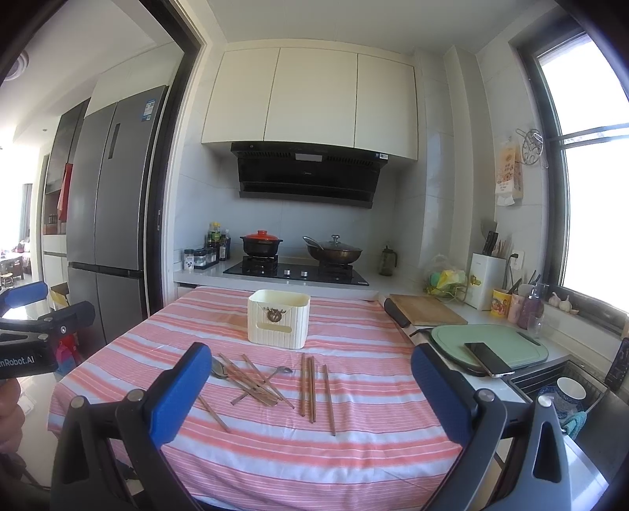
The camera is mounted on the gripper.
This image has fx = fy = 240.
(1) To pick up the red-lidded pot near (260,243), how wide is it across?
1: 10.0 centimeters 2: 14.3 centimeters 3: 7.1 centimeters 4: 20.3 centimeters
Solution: 4: 20.3 centimeters
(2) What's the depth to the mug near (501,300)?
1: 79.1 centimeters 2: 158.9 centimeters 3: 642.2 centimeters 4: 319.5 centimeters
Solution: 1: 79.1 centimeters
